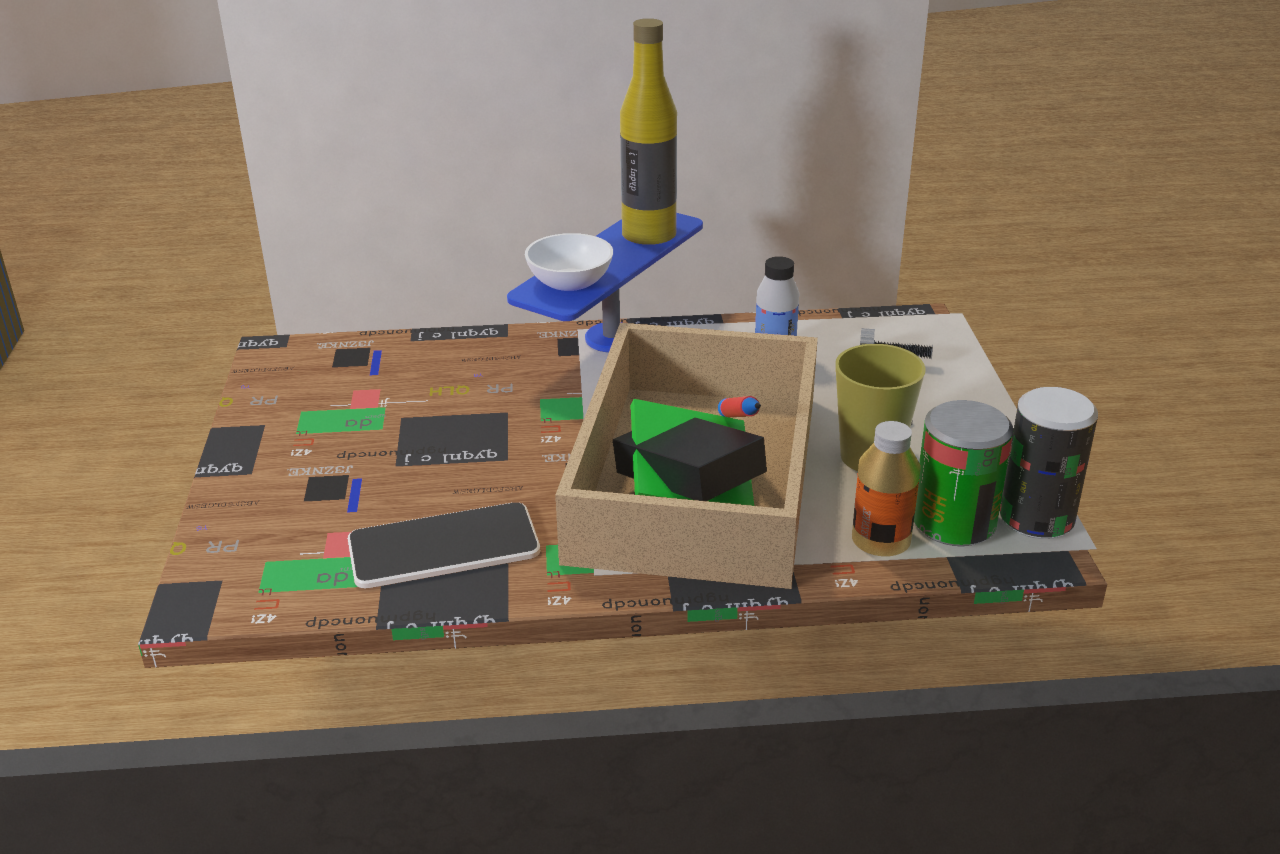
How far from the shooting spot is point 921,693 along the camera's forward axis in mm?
770

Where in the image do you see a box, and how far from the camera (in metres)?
(696,458), 1.155 metres

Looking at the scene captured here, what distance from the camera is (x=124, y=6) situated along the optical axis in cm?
396.9

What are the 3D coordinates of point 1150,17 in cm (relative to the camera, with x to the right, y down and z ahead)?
(177.0, -142.0, 464.8)

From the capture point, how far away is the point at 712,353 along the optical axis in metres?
1.35

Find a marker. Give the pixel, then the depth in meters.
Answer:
(739,407), 1.200 meters

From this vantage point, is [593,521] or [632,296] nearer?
[593,521]

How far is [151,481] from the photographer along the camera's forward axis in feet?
7.80

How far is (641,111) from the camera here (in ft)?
4.51

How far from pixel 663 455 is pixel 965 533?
0.887 feet

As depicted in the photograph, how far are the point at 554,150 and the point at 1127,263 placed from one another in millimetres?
1870

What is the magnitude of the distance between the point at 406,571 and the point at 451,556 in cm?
4.1

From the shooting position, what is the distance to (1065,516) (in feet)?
3.83

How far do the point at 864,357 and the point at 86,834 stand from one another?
79.4 centimetres

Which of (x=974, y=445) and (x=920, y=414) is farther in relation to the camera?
(x=920, y=414)

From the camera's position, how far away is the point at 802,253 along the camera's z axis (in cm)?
175.4

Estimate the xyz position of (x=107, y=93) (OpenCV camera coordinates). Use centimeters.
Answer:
(-162.3, -101.6, 408.5)

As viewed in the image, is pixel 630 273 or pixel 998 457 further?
pixel 630 273

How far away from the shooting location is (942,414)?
1.15 meters
